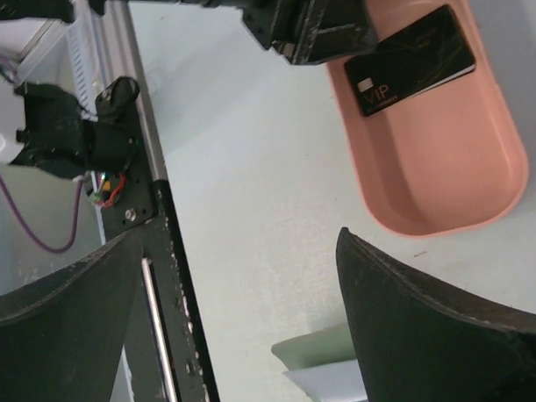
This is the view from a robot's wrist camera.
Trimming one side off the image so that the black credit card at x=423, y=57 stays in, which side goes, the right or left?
left
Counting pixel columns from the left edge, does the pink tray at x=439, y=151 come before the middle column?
no
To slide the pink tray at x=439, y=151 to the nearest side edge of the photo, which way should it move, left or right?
right
